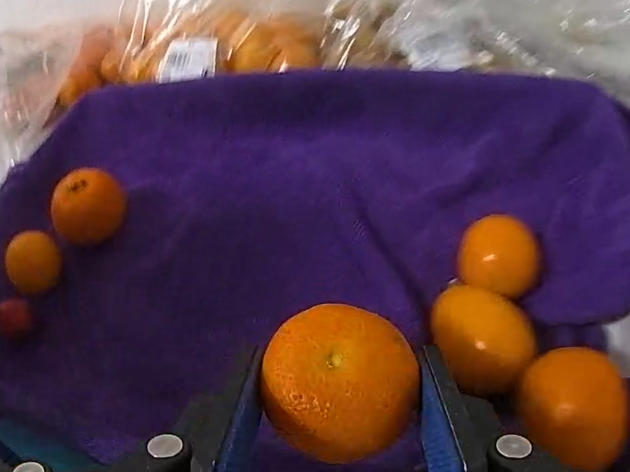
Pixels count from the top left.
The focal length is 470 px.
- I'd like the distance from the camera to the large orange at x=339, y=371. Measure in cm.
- Estimated at 10.2 cm.
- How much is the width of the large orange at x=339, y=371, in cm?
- Maybe 3.7 cm.
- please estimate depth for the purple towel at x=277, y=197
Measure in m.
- Roughly 0.230 m.
